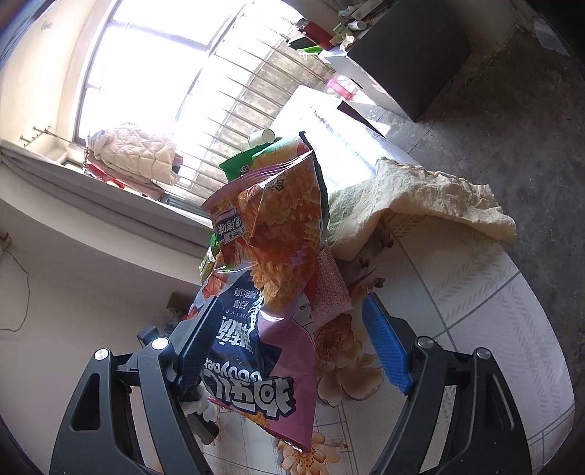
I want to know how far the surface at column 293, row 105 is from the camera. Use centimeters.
67.8 cm.
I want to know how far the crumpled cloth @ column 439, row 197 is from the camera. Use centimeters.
11.7 cm.
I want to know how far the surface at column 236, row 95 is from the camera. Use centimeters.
168.4 cm.
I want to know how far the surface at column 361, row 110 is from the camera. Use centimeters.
109.6 cm.
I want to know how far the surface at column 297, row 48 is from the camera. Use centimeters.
107.0 cm.
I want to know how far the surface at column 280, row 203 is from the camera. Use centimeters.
13.6 cm.
